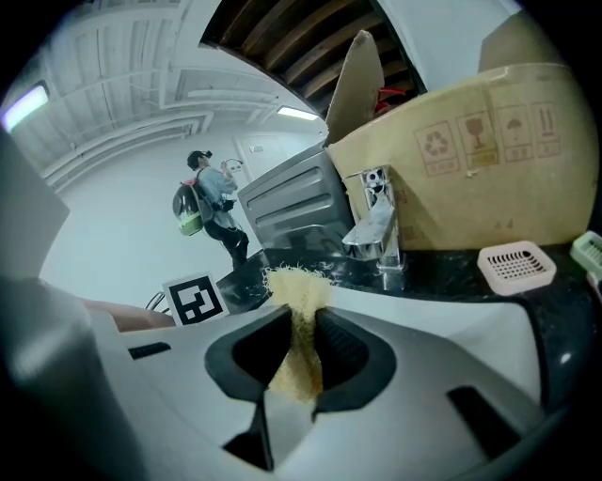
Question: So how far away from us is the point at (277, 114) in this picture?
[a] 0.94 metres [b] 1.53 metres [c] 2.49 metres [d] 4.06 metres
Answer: c

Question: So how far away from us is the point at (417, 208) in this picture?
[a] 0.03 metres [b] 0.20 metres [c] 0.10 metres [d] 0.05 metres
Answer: b

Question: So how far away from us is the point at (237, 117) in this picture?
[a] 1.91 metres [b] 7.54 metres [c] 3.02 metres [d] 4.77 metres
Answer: a

